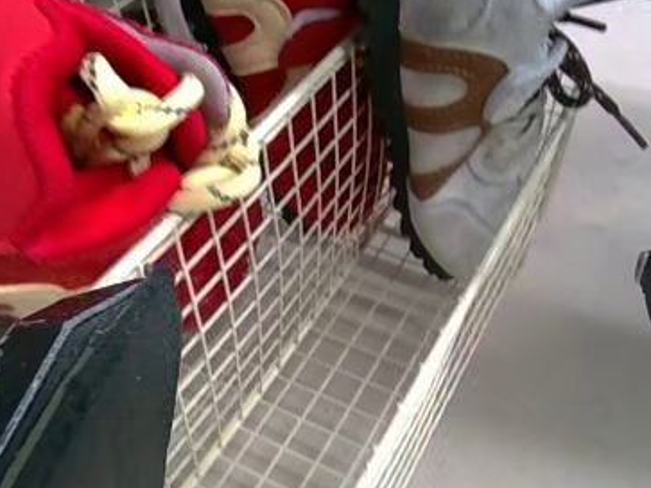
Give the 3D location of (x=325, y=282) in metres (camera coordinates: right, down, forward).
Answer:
(0.001, 0.017, 0.317)

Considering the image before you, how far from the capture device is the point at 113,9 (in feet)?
0.738

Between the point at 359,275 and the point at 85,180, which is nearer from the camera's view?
the point at 85,180

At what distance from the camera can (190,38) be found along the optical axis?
0.768ft

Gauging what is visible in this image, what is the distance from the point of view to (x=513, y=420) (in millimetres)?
282

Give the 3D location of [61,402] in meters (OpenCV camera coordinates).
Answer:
(-0.024, 0.015, 0.066)

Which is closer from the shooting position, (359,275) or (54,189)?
(54,189)

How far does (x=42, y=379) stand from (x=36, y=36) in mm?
85

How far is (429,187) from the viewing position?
9.61 inches

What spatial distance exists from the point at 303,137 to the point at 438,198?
0.056 m

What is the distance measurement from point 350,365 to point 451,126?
121 mm

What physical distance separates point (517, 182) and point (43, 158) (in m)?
0.159

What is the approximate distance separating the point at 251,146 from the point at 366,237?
0.533 ft

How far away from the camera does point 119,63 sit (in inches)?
5.89

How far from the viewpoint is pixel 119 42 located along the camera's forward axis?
148 millimetres

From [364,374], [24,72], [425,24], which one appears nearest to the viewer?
[24,72]

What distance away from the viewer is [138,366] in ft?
0.273

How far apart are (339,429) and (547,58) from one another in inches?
6.20

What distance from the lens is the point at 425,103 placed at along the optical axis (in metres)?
0.215

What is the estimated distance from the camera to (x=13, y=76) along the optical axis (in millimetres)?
124

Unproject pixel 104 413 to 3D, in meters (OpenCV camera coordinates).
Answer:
(-0.022, 0.017, 0.071)

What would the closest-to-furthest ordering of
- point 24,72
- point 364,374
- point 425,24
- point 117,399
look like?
1. point 117,399
2. point 24,72
3. point 425,24
4. point 364,374

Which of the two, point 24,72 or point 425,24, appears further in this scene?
point 425,24
